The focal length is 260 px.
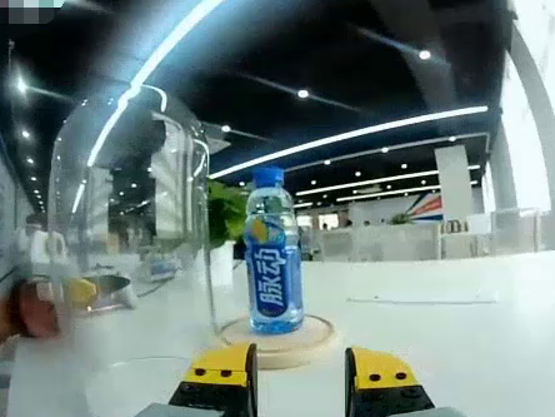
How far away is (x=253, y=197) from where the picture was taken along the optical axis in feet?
1.11

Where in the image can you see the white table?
[541,336]

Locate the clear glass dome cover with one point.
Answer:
(126, 248)

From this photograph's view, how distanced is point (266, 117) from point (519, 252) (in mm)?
3682

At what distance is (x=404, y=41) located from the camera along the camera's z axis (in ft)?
7.70

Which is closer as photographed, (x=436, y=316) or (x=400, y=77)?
(x=436, y=316)

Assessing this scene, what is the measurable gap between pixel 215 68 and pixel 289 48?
899mm

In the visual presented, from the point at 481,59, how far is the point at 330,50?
81.73 inches

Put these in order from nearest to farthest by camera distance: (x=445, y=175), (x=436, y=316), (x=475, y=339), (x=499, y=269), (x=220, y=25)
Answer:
(x=475, y=339)
(x=436, y=316)
(x=499, y=269)
(x=220, y=25)
(x=445, y=175)

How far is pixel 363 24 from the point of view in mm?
2192

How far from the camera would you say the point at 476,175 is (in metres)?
4.84

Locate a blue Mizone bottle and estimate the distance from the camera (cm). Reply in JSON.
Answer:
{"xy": [273, 254], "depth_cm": 30.9}

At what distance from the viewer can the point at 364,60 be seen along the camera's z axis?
2.75m

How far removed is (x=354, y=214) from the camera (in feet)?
16.69

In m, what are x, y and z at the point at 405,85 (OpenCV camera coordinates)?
(1.750, -1.749, 3.121)

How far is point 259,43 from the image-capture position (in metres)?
2.49

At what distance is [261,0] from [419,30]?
171.8 cm

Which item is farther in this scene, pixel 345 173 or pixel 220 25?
pixel 345 173

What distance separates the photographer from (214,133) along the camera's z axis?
402.8 cm

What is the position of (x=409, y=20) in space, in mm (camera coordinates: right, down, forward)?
(1328, -2023, 2029)
